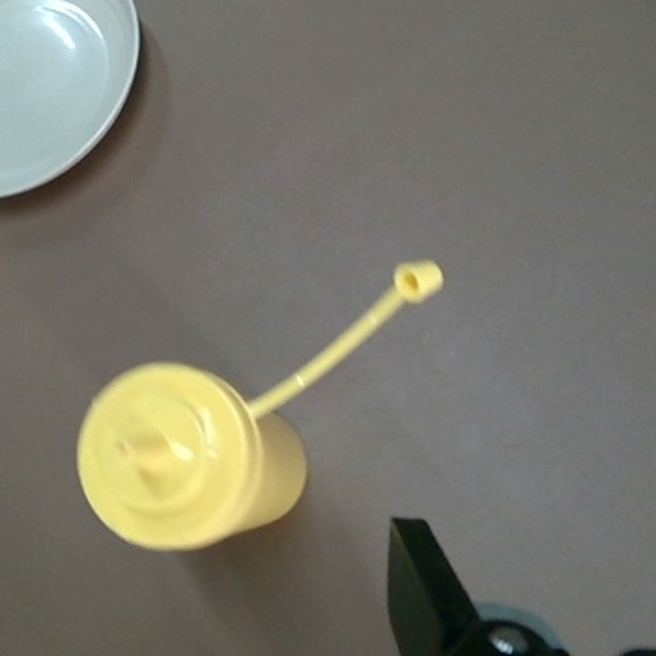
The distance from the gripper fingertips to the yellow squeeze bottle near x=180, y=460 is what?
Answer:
7.1 centimetres.
